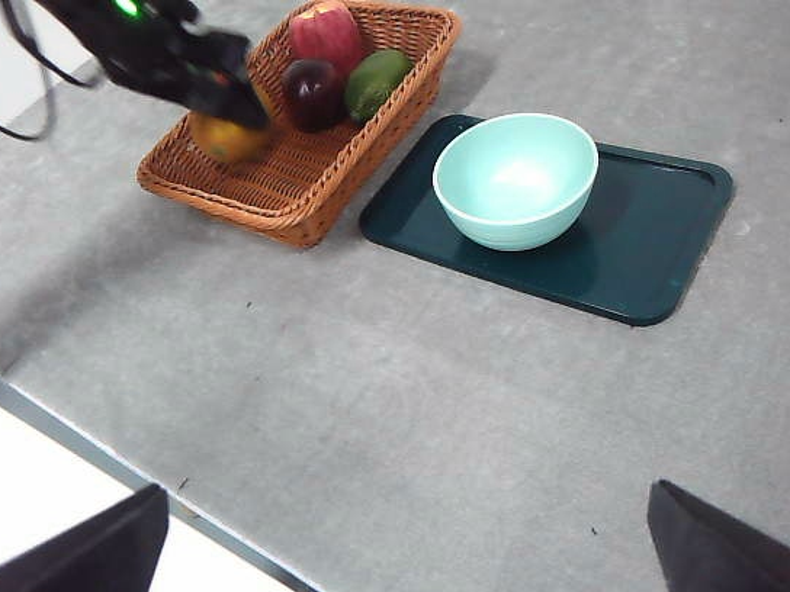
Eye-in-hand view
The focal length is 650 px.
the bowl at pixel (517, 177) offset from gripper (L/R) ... right: 9 cm
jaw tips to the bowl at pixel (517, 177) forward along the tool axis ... 44 cm
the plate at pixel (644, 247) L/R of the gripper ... right
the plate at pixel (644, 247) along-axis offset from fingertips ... 38 cm
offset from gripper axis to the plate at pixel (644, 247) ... right: 17 cm, then down: 4 cm
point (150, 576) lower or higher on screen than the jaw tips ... lower
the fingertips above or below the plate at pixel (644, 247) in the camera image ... below
